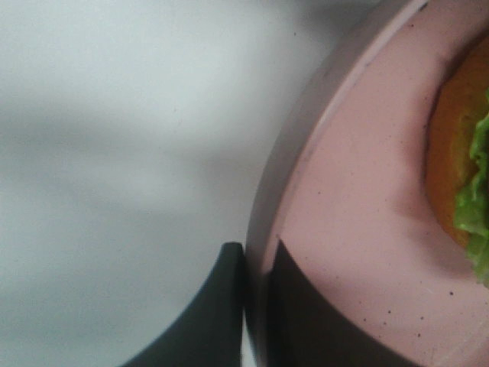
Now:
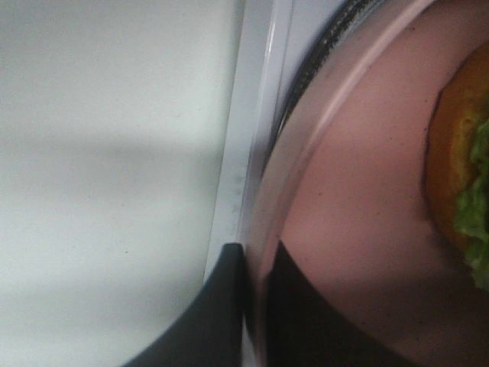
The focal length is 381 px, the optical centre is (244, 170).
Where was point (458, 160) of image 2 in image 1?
moved
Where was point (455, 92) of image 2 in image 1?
moved
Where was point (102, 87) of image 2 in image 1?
out of view
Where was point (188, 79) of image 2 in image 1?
out of view
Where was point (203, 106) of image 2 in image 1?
out of view
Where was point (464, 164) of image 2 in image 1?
moved
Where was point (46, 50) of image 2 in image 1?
out of view
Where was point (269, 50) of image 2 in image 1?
out of view
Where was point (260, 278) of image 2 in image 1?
on the gripper
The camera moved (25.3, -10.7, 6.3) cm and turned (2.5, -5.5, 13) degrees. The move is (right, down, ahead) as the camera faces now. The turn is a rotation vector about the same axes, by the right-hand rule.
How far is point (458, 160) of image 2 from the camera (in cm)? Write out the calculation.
Match in image 1: it moved, so can't triangulate
Depth ≈ 13.1 cm
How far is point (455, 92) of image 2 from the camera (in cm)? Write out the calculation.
Match in image 1: it moved, so can't triangulate
Depth ≈ 13.1 cm
